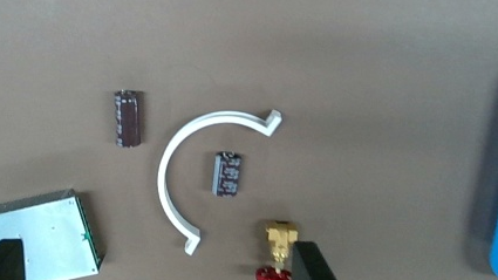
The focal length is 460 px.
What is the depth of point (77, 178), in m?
0.56
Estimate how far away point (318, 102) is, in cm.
52.9
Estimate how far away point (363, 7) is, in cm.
50.9
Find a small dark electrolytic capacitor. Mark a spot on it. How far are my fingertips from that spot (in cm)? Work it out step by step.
Where the fingertips would meet: pixel (158, 265), depth: about 16.4 cm
Small dark electrolytic capacitor: pixel (227, 171), depth: about 51.8 cm
Ahead = object depth - fingertip depth = 51.8 - 16.4 = 35.4 cm
Right of the fingertips: about 5.7 cm
Down from the fingertips: about 2.6 cm
Distance = sqrt(ahead^2 + right^2 + down^2) = sqrt(35.4^2 + 5.7^2 + 2.6^2) = 36.0 cm
